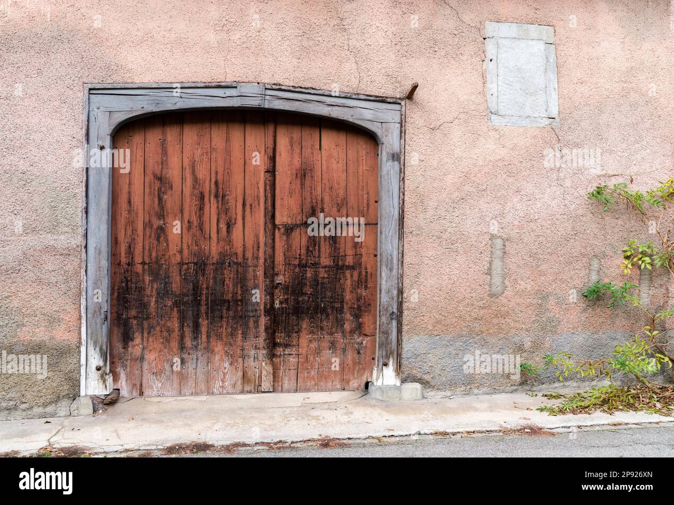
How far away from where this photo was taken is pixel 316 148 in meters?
4.51

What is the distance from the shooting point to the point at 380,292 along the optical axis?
4.48 meters

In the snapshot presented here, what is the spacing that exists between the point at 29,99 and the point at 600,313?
5.01 meters

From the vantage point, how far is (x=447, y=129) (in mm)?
4533

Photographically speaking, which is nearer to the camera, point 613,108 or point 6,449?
point 6,449

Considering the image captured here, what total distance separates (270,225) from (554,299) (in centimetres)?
254

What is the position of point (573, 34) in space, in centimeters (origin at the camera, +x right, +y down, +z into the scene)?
(207, -191, 470)

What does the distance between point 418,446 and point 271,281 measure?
5.69ft

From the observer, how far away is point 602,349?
4.75 metres

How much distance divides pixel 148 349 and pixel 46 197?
141 centimetres

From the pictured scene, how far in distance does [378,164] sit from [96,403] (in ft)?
9.66

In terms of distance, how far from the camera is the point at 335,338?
4.54 meters

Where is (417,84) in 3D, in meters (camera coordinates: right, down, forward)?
(0.64, -1.35, 4.31)

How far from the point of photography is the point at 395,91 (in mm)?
4474

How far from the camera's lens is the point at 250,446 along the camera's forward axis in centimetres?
360

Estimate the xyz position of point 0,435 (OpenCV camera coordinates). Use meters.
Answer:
(-2.33, 1.27, 3.72)

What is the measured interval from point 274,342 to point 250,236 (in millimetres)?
905

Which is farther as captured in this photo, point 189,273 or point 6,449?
point 189,273

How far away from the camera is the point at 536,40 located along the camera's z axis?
466 cm

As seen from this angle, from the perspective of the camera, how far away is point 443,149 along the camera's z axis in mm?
4529
